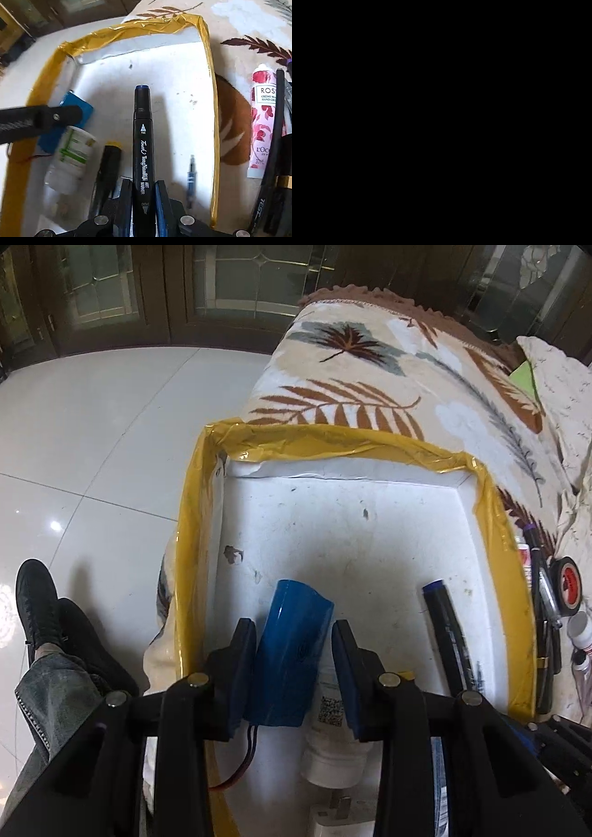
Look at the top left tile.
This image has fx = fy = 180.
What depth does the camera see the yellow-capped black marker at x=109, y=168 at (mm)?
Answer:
Depth: 141 mm.
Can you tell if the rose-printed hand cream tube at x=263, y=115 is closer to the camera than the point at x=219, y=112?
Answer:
yes
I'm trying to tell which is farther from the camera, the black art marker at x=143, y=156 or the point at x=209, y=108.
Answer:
Farther: the point at x=209, y=108
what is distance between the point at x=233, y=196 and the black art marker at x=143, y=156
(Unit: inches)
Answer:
Close to 2.9 in.
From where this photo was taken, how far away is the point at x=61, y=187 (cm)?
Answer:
13.3 cm or so.
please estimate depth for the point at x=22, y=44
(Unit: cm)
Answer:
190.3 cm, roughly.
